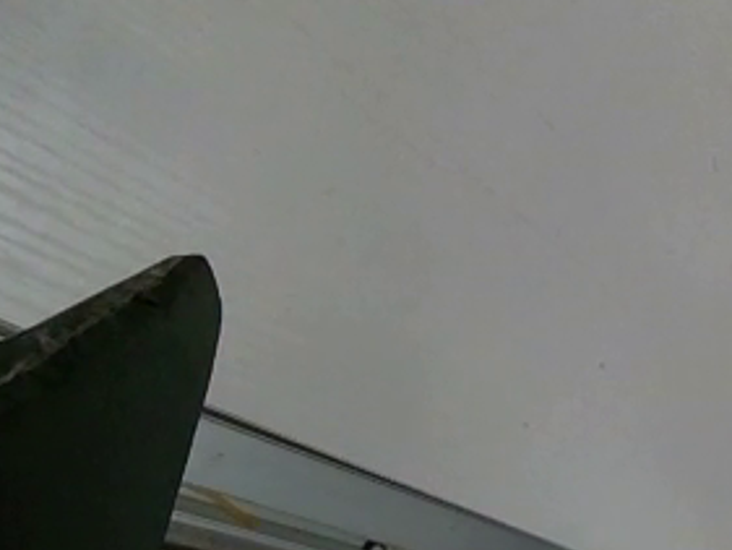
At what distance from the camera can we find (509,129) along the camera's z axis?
303 mm

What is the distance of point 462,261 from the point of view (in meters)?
0.317

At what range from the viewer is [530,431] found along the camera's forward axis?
37.5 centimetres

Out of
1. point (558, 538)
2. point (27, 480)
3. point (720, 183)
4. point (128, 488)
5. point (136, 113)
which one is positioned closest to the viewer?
point (27, 480)

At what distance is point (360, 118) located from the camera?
0.273m

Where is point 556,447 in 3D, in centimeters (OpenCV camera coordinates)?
(7.2, 6.5, 38.9)

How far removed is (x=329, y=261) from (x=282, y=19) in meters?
0.072

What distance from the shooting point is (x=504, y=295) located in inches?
13.18

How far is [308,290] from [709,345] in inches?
8.19

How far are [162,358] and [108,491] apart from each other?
0.80 inches

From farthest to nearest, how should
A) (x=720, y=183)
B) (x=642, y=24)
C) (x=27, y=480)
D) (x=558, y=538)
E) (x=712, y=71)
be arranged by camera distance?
(x=558, y=538)
(x=720, y=183)
(x=712, y=71)
(x=642, y=24)
(x=27, y=480)

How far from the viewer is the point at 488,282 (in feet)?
1.077

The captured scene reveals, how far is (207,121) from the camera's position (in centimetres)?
24.9

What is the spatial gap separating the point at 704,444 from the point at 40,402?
0.399 meters

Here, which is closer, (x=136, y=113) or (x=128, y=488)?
(x=128, y=488)

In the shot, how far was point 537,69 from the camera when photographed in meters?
0.298

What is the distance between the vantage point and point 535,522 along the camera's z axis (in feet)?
1.322

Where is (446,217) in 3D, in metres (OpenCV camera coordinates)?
(0.024, -0.017, 0.305)

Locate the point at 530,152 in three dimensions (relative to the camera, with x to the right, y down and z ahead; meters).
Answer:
(0.051, -0.038, 0.312)

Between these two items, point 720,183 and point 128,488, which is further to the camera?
point 720,183

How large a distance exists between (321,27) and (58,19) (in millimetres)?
63

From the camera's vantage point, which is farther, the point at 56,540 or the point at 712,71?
the point at 712,71

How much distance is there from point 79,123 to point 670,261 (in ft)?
0.759
